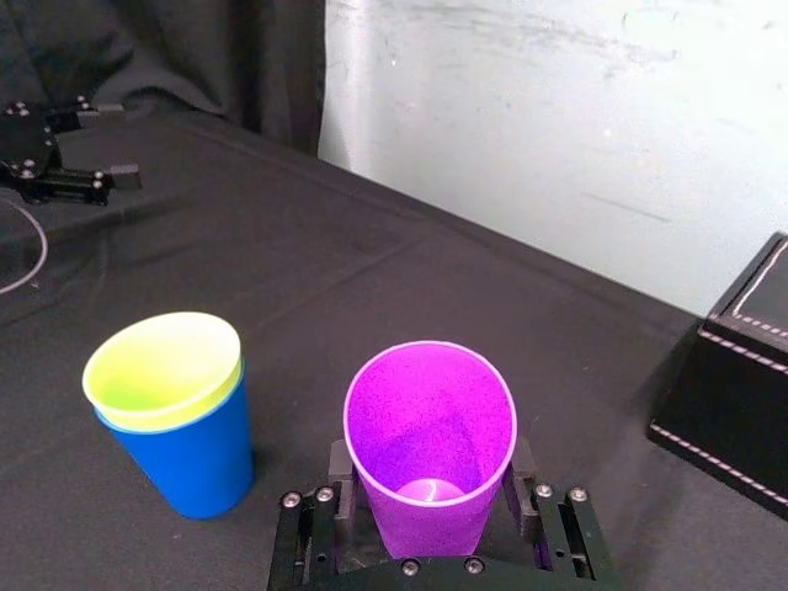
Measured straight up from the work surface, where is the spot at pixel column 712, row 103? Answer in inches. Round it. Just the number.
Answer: 4
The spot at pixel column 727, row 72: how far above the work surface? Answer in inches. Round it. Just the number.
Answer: 5
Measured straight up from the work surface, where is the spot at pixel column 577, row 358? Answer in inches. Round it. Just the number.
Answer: 0
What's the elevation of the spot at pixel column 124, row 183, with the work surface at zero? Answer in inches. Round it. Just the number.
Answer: 4
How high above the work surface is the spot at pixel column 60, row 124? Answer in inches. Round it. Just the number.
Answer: 5
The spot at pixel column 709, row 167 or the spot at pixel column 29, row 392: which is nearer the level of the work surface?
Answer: spot at pixel column 29, row 392
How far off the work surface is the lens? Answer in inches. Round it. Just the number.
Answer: 10
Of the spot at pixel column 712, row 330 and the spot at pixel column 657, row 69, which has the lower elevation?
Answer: spot at pixel column 712, row 330
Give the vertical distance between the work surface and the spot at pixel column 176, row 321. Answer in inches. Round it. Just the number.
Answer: 4
